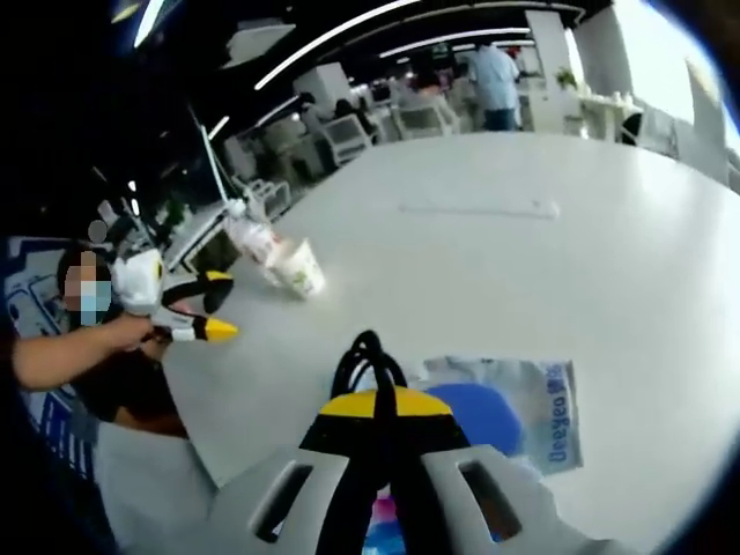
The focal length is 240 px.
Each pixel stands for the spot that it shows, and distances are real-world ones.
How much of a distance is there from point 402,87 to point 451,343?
3.577m

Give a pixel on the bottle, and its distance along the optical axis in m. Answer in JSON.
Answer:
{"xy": [252, 241], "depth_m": 0.354}

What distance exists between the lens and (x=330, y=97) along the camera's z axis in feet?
10.502

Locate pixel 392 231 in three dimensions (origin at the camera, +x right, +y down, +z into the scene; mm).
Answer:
(20, -88, 433)

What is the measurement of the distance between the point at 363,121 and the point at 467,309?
280.7cm

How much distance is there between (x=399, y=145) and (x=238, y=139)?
4.240 meters

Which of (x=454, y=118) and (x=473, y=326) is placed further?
(x=454, y=118)

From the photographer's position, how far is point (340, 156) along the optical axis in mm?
2582

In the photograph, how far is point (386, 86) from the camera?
265.5cm

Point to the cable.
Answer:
[368,353]

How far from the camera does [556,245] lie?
27.8 centimetres

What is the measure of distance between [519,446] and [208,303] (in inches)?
24.06

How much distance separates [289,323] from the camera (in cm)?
35.3

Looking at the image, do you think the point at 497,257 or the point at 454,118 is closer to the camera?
the point at 497,257

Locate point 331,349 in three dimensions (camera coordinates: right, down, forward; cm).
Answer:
(-6.2, 8.6, 29.3)

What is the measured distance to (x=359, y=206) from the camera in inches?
22.22

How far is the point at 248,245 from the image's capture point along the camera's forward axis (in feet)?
1.166

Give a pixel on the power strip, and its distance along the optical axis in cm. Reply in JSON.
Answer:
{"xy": [480, 211], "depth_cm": 39.2}

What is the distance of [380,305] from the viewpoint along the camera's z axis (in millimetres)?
318

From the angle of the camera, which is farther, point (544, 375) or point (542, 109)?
point (542, 109)

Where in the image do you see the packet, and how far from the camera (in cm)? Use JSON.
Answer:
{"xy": [526, 411], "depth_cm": 16.0}

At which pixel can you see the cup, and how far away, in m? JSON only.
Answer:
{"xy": [301, 268], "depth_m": 0.343}
